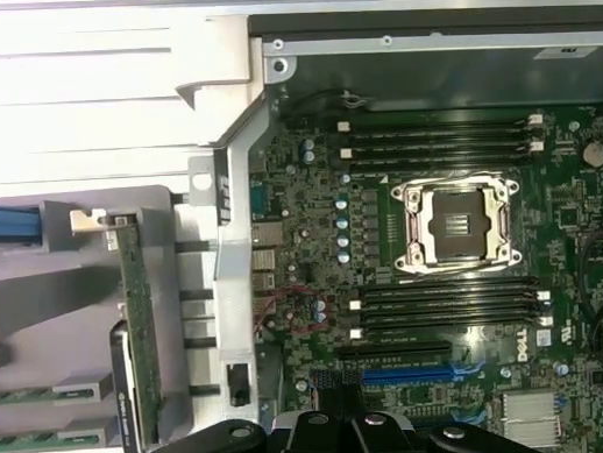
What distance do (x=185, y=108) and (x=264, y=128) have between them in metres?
0.176

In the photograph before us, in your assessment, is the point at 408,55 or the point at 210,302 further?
the point at 210,302

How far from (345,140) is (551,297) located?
20.9cm

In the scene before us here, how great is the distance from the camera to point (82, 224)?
0.254 m

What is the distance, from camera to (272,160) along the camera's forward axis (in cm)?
36.3

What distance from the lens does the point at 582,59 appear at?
0.258 meters

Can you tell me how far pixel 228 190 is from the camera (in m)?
0.227

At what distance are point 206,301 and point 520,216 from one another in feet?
0.867

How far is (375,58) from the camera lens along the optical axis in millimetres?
227

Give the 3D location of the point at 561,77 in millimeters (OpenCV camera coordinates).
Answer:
(169, -97, 294)

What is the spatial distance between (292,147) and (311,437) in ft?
0.942

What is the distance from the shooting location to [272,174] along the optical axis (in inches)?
14.30

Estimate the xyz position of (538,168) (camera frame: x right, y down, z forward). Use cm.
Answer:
(19.1, -4.7, 36.3)

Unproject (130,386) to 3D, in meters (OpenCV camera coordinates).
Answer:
(-0.111, 0.104, 0.297)

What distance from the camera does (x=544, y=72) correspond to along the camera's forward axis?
0.280 metres

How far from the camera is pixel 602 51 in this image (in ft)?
0.791

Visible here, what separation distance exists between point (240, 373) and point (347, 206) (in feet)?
0.604

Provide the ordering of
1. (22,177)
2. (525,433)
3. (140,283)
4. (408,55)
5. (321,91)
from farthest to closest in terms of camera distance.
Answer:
(22,177) → (525,433) → (140,283) → (321,91) → (408,55)

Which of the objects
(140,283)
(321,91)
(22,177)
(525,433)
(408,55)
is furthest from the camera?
(22,177)

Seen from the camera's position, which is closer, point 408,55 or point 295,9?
point 408,55

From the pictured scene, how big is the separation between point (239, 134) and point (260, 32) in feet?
0.156

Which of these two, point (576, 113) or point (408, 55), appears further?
point (576, 113)

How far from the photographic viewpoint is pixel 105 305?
1.211ft
